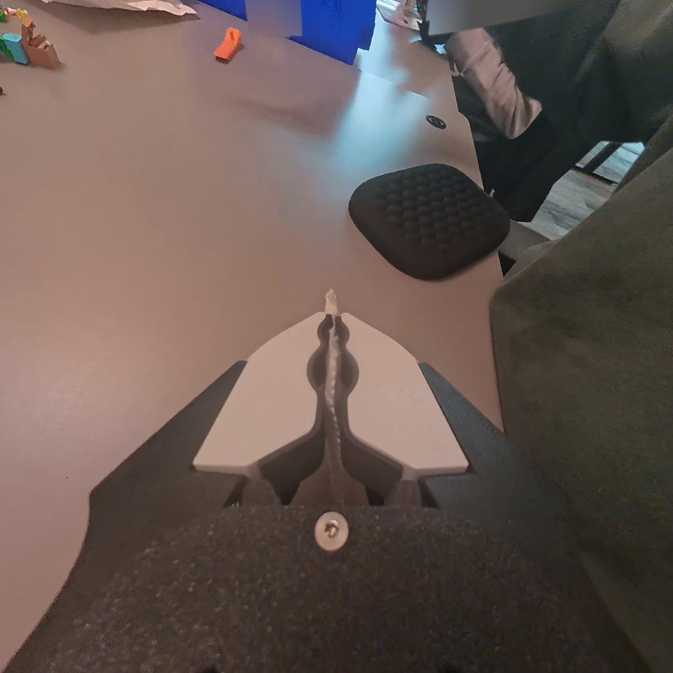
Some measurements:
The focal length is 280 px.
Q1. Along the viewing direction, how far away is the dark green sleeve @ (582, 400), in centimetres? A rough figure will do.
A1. It's about 18 cm away.

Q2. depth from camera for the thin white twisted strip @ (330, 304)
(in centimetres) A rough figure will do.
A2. The thin white twisted strip @ (330, 304) sits about 16 cm away.

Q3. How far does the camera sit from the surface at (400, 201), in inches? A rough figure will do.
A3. About 11 in.

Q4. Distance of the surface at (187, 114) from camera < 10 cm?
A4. no

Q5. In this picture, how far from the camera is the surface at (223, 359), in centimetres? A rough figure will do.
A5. The camera is 17 cm from the surface at (223, 359).

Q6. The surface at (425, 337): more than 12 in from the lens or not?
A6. no

